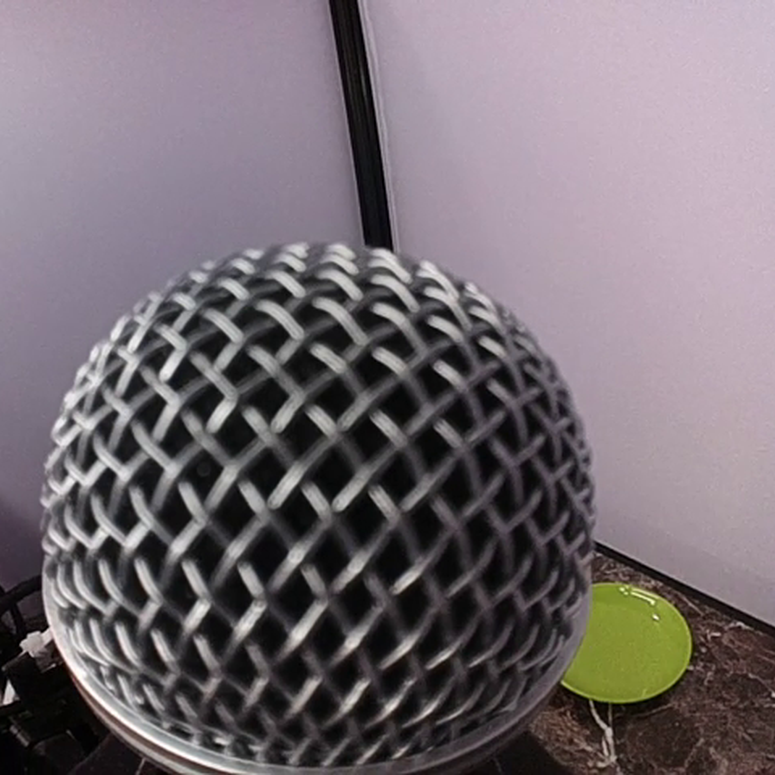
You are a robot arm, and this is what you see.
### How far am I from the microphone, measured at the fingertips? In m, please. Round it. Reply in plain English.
About 0.06 m straight-line.

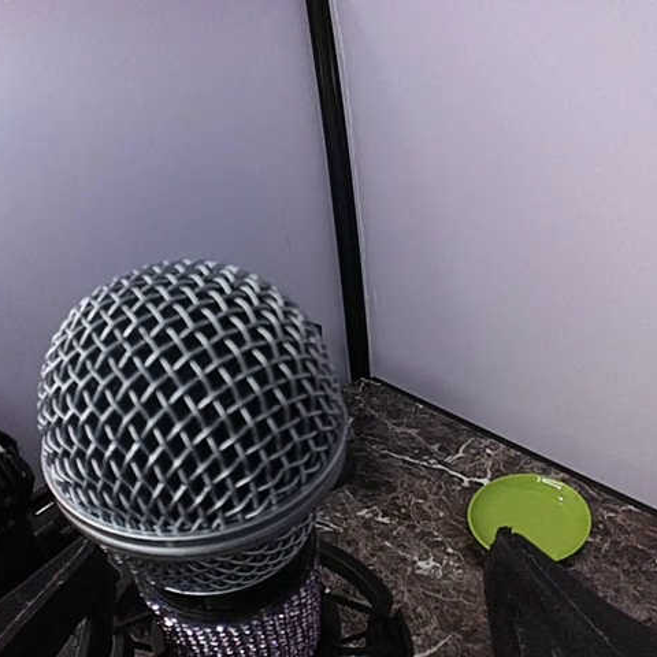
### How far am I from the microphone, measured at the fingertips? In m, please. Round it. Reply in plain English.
About 0.05 m straight-line.

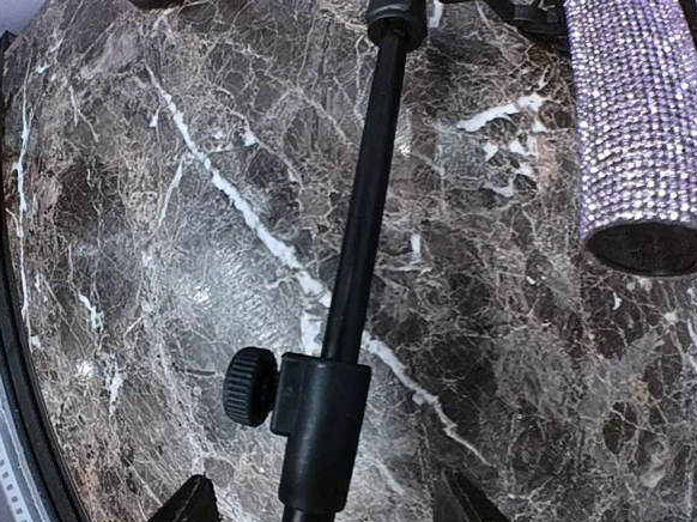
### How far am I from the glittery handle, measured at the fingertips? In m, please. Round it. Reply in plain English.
About 0.11 m straight-line.

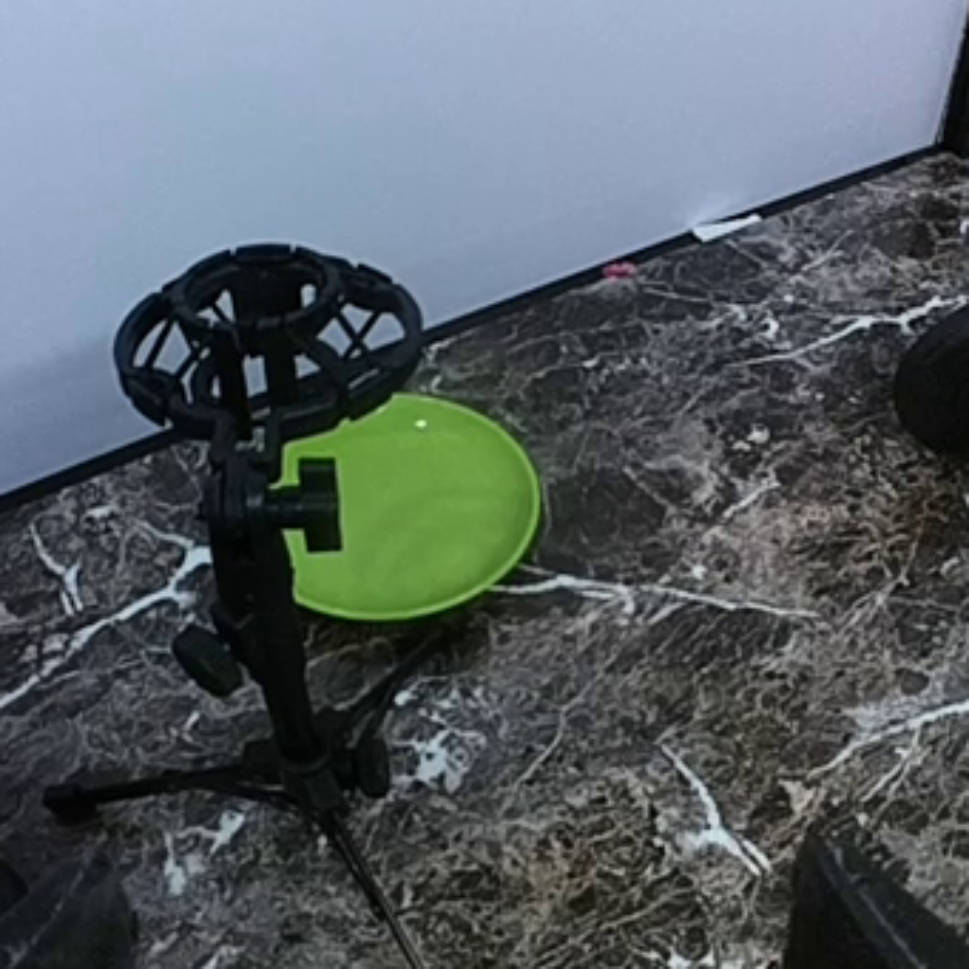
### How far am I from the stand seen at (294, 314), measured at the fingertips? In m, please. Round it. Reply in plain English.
About 0.21 m straight-line.

